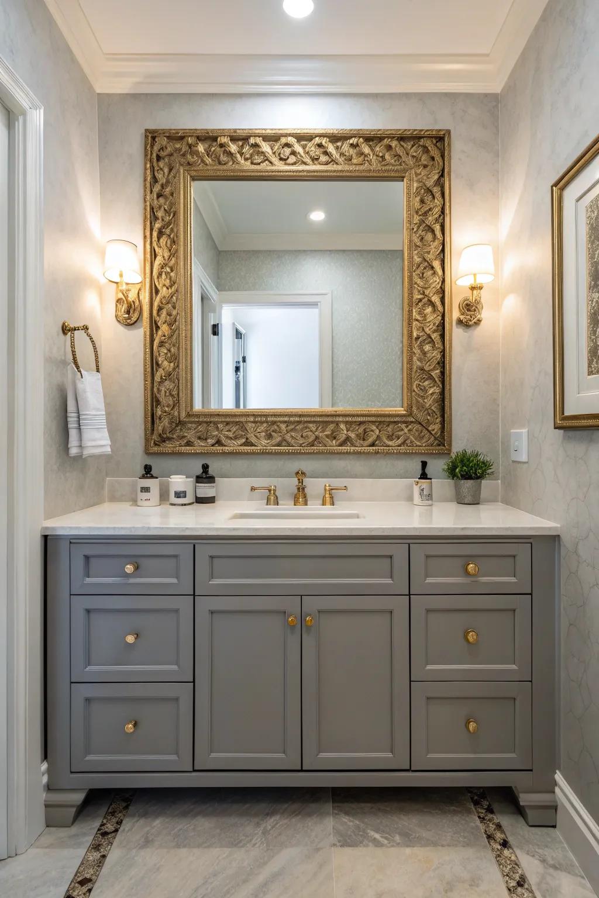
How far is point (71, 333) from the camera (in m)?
1.777
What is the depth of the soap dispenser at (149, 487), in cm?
196.5
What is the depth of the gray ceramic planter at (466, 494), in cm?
196.8
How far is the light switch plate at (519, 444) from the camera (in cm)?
187.6
